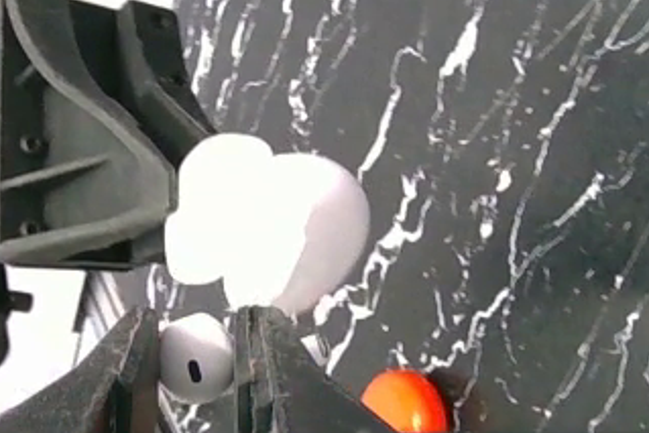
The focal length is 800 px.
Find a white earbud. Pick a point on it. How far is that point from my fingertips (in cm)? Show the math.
Where the fingertips would meet: at (199, 317), depth ~ 14.9 cm
White earbud: at (194, 342), depth ~ 14.8 cm
Ahead = object depth - fingertip depth = 14.8 - 14.9 = -0.1 cm
Right of the fingertips ~ -0.1 cm
Down from the fingertips ~ 0.5 cm
Distance = sqrt(ahead**2 + right**2 + down**2) = sqrt((-0.1)**2 + (-0.1)**2 + 0.5**2) = 0.5 cm
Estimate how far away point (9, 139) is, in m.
0.267
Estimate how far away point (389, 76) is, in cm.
41.2
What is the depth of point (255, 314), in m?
0.134
